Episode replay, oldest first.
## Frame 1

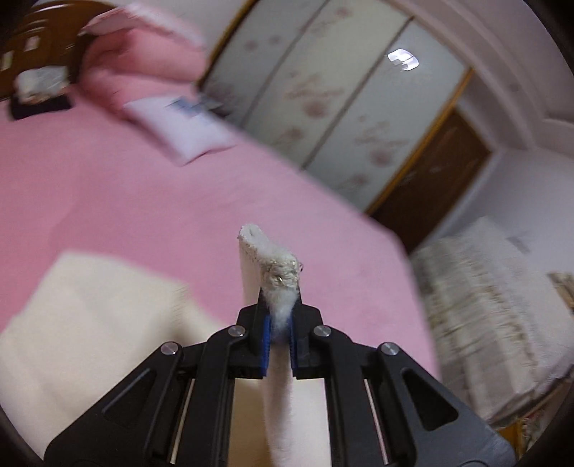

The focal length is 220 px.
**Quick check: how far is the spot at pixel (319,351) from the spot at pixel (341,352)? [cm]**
My estimate is 1.1 centimetres.

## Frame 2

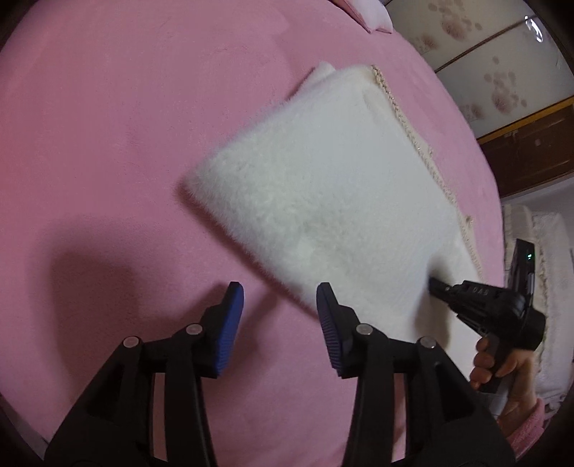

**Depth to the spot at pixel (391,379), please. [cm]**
Somewhere near 4.7 centimetres.

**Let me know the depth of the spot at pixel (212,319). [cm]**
The depth is 8.3 centimetres.

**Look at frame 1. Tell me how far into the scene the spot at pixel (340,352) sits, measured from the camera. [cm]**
It's about 7.0 centimetres away.

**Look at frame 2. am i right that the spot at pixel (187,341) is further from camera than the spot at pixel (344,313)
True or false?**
False.

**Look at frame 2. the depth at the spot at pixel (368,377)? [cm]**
About 5.0 centimetres from the camera.

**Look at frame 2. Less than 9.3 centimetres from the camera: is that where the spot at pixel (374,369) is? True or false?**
True.

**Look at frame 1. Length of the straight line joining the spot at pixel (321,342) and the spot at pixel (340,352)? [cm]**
They're about 1.0 centimetres apart.

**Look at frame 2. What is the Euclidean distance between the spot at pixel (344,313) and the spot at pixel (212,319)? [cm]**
roughly 5.5 centimetres

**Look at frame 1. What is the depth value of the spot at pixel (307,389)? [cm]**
Depth: 33.3 centimetres.

